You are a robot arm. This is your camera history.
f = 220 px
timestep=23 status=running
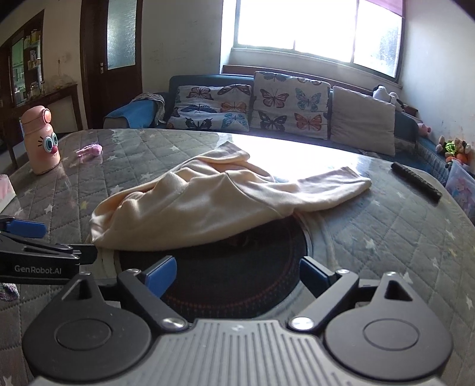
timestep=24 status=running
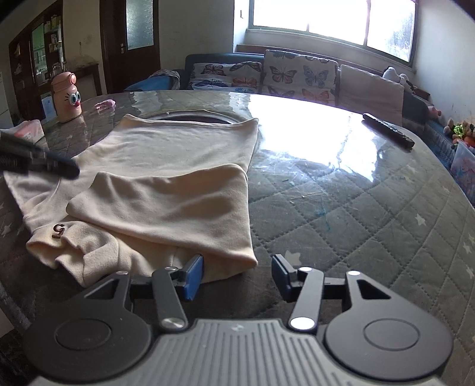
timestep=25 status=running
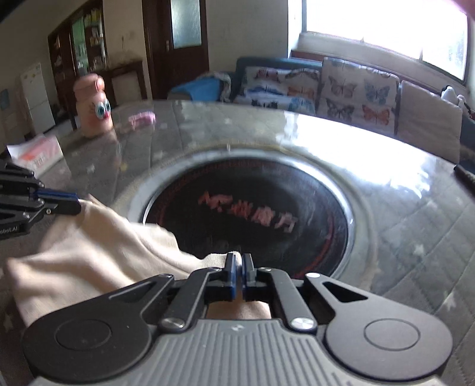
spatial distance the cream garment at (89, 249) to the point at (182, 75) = 2.70 metres
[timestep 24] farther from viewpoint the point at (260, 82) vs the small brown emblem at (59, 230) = the point at (260, 82)
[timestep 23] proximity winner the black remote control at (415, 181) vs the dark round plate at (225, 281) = the dark round plate
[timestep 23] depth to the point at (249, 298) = 0.19 metres
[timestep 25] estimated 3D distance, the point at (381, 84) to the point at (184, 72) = 2.10 metres
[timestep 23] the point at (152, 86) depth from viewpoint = 1.79 metres
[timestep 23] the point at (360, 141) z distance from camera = 1.51 metres
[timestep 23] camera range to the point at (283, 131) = 1.58 metres
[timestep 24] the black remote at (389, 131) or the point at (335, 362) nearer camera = the point at (335, 362)
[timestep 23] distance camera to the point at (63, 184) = 0.31 metres
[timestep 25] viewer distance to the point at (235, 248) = 0.21 metres
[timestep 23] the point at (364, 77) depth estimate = 1.96 metres
